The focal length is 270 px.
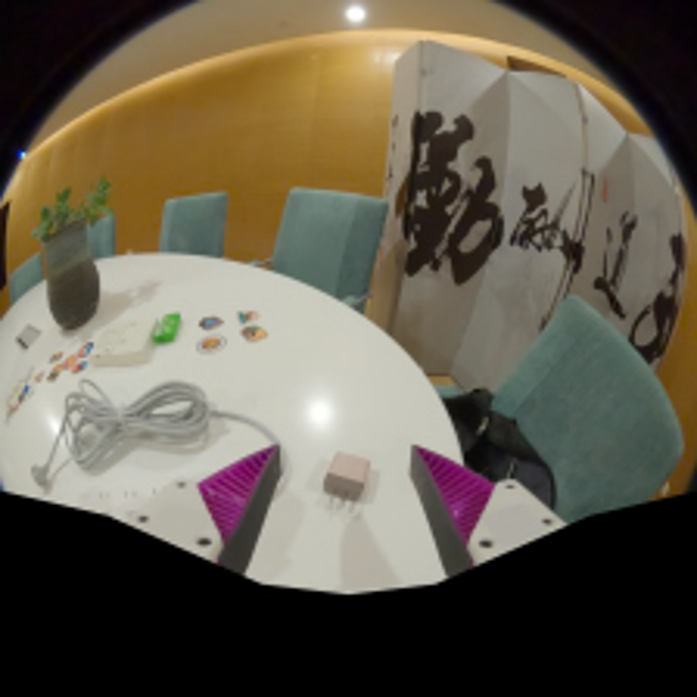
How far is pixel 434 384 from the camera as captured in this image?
4.941 ft

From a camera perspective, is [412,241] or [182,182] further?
[182,182]

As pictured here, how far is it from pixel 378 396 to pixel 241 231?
2.609 metres

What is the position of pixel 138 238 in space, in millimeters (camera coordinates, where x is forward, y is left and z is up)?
(2218, 2437, 1268)

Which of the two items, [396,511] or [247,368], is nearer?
[396,511]

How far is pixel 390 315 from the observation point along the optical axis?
4.346ft

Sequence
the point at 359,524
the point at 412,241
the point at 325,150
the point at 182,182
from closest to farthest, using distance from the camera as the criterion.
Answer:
the point at 359,524 → the point at 412,241 → the point at 325,150 → the point at 182,182

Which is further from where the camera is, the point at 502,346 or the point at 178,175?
the point at 178,175

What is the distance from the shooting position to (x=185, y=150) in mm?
1758

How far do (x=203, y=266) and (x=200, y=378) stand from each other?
573 millimetres

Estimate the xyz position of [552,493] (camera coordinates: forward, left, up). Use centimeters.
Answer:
(32.8, -37.0, -26.5)

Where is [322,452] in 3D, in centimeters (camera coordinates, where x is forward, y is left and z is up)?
(30.9, 3.2, -12.6)

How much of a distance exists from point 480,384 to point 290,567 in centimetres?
134.4

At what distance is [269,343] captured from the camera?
0.475 m

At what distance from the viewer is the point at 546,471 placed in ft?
1.212

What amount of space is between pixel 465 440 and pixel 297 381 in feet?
1.106

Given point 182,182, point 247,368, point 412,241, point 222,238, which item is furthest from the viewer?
point 182,182

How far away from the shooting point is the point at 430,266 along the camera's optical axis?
113.7 cm

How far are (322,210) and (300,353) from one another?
771mm

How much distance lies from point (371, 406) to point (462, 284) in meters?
1.046

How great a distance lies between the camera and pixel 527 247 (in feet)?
2.889

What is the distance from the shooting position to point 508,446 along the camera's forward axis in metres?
0.450

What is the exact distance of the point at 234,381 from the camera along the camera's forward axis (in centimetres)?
38.7
